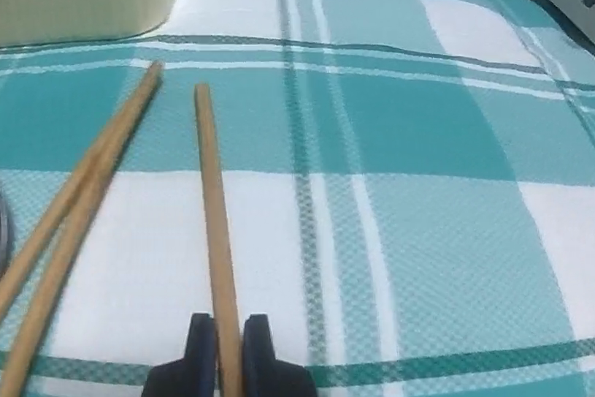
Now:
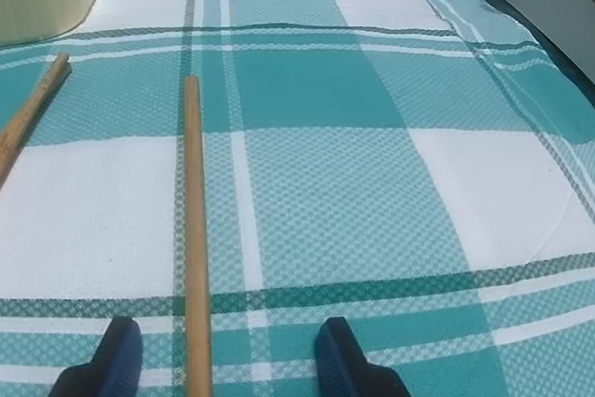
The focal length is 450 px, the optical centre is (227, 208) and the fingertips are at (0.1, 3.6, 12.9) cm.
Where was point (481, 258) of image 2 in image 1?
[583, 326]
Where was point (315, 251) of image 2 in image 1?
[446, 318]
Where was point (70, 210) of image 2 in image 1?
[181, 257]
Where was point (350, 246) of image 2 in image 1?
[475, 312]
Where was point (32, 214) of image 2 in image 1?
[135, 259]
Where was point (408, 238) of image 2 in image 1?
[523, 305]
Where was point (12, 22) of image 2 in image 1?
[89, 16]
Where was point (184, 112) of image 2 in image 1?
[299, 145]
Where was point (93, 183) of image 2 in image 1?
[205, 226]
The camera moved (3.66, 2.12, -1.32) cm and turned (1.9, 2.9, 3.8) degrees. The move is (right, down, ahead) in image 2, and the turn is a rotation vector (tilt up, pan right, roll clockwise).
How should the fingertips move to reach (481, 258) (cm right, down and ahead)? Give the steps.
Match in image 1: (583, 326)
Lens distortion: too large to triangulate
Estimated depth ≈ 14.0 cm
Right of the camera ≈ 9.0 cm
Down from the camera ≈ 1.8 cm
Offset = (right, down, depth) - fingertips = (9.0, 1.8, 14.0) - (0.1, 3.6, 12.9) = (8.9, -1.8, 1.1) cm
Between the fingers? no
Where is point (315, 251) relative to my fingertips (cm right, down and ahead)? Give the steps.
Match in image 1: (446, 318)
Lens distortion: too large to triangulate
Estimated depth ≈ 14.4 cm
Right of the camera = (x - centre x) · depth / focal length = (315 - 227) · 14.4 / 450 = 2.8 cm
Down from the camera = (y - centre y) · depth / focal length = (251 - 208) · 14.4 / 450 = 1.4 cm
Offset = (right, down, depth) - fingertips = (2.8, 1.4, 14.4) - (0.1, 3.6, 12.9) = (2.7, -2.2, 1.5) cm
Between the fingers? no
